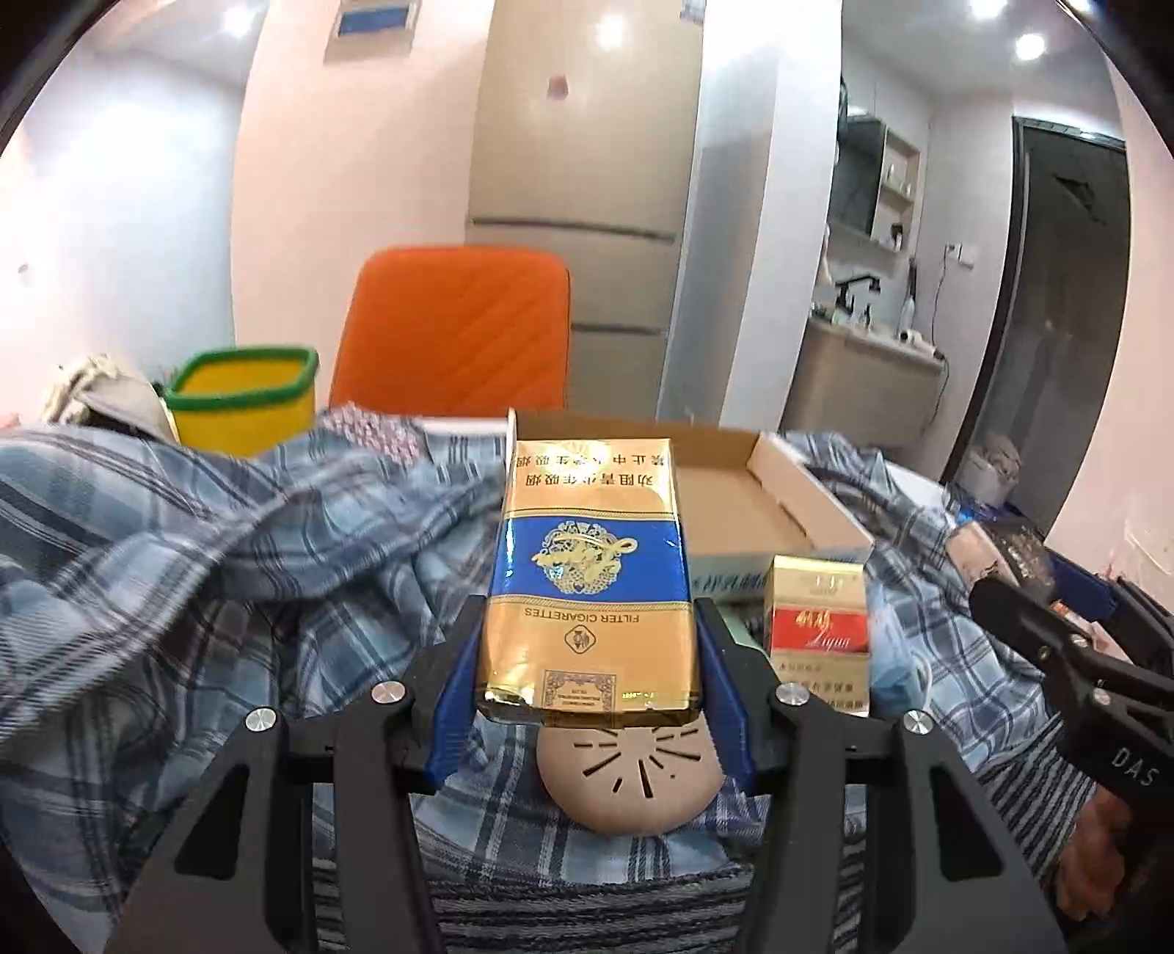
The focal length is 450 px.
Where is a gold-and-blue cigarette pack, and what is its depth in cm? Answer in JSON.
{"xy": [588, 637], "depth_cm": 9.9}
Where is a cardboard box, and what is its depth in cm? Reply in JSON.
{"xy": [752, 505], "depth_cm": 36.8}
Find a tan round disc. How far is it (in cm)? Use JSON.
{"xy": [629, 780], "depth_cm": 14.8}
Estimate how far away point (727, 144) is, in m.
1.088
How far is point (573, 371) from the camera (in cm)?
108.3
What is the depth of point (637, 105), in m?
0.749
